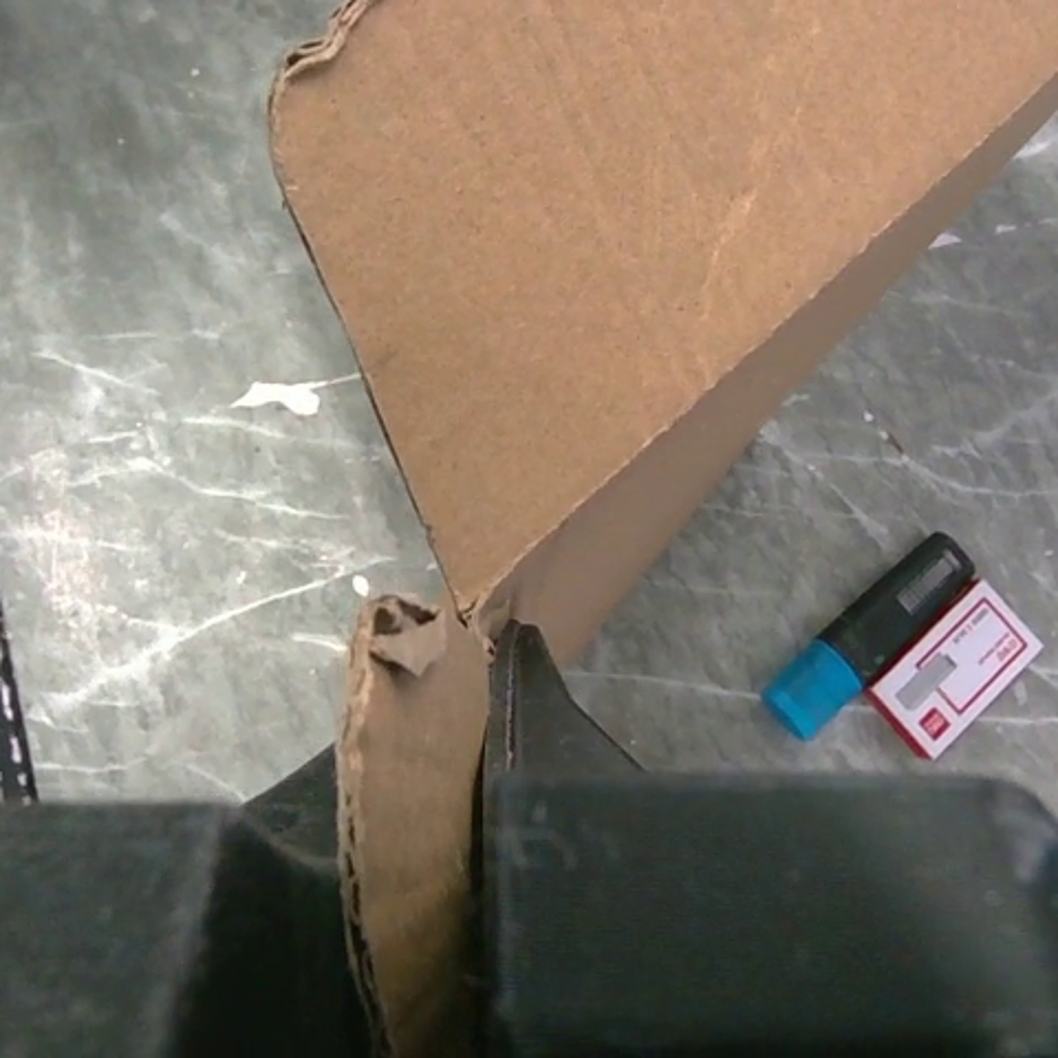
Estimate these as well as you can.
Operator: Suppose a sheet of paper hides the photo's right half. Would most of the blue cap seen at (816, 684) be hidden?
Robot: yes
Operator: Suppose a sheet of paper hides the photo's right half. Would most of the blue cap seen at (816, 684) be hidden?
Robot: yes
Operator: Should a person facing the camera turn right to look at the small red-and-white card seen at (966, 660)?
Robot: no
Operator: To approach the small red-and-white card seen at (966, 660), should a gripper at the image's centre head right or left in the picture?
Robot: right
